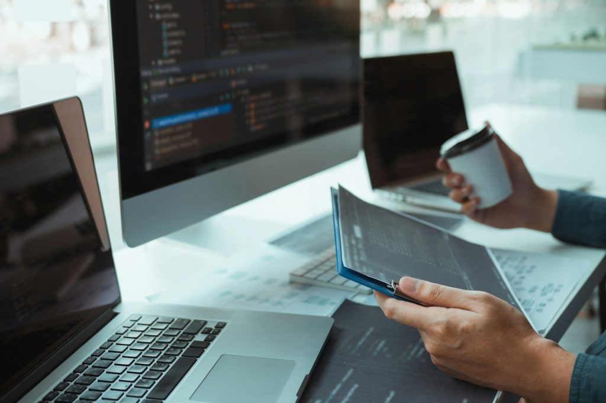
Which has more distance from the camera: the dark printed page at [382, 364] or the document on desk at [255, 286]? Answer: document on desk
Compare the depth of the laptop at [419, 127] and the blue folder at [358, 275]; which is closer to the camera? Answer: blue folder
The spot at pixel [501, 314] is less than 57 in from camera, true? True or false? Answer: True.
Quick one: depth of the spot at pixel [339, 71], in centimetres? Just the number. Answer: 140.0
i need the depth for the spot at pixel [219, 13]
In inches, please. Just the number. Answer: 44.8
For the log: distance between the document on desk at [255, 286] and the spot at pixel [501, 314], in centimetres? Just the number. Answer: 32.6
